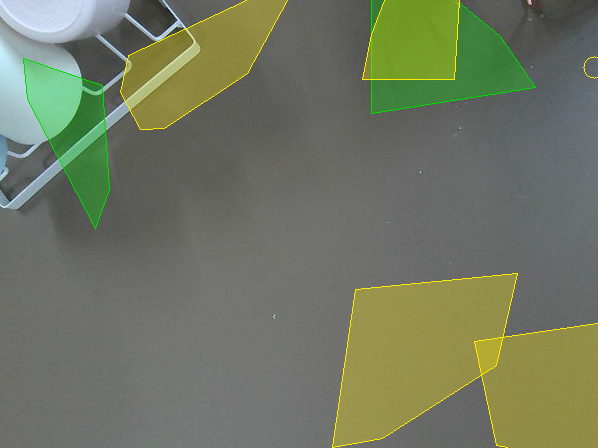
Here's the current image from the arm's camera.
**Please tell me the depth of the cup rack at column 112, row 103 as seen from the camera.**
By my estimate, the cup rack at column 112, row 103 is 394 mm from the camera.

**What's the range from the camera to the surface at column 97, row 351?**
From where the picture was taken, the surface at column 97, row 351 is about 384 mm away.

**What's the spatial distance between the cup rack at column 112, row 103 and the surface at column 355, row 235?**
As the crow flies, the cup rack at column 112, row 103 to the surface at column 355, row 235 is 249 mm.

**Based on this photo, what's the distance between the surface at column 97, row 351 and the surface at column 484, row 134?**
The actual distance between the surface at column 97, row 351 and the surface at column 484, row 134 is close to 382 mm.

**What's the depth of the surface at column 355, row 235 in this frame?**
The estimated depth of the surface at column 355, row 235 from the camera is 367 mm.

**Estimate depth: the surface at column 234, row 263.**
The surface at column 234, row 263 appears at a camera distance of 376 mm.

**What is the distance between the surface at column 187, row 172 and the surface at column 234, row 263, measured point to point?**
The vector from the surface at column 187, row 172 to the surface at column 234, row 263 has a length of 90 mm.

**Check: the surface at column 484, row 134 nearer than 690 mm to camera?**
Yes.

